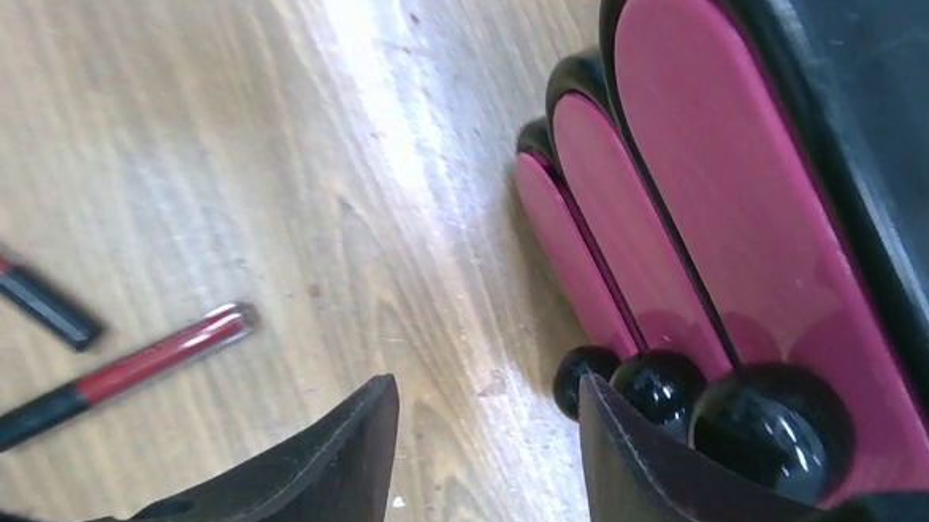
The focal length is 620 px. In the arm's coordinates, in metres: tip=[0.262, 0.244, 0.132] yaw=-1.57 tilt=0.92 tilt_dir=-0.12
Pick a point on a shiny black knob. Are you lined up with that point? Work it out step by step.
Shiny black knob: at (769, 422)
Where the gripper would land if it went straight down: (453, 365)
Error right in the picture ≈ 0.047 m
Error up in the picture ≈ -0.003 m
Picture right, in the arm's axes = (cos(yaw), sin(yaw)) = (cos(-1.57), sin(-1.57)) = (0.001, -1.000)
Picture up, in the arm's axes = (-sin(yaw), cos(yaw)) = (1.000, 0.001)
Move = error right × picture right + error up × picture up = 0.047 × (0.001, -1.000) + (-0.003) × (1.000, 0.001) = (-0.003, -0.047) m
New position = tip + move = (0.262, 0.244) + (-0.003, -0.047) = (0.259, 0.197) m
Distance to move = √((-0.003)² + (-0.047)²) = 0.047 m
Lined up (within 0.02 m)? 0.047 ≥ 0.02, so no
